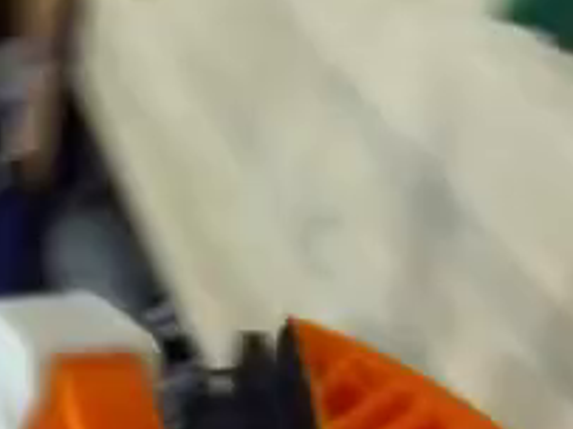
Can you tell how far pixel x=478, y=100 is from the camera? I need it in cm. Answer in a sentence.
Pixel x=478, y=100 appears at a camera distance of 38.5 cm.
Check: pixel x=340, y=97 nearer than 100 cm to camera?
yes
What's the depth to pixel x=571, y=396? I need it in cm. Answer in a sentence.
The depth at pixel x=571, y=396 is 34.3 cm.
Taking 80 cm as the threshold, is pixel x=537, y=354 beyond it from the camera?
no
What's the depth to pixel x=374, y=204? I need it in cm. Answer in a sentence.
The camera is separated from pixel x=374, y=204 by 44.7 cm.
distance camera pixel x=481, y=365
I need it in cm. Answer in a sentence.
Looking through the camera, pixel x=481, y=365 is about 38.3 cm away.
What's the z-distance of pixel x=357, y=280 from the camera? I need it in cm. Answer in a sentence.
The camera is separated from pixel x=357, y=280 by 45.9 cm.
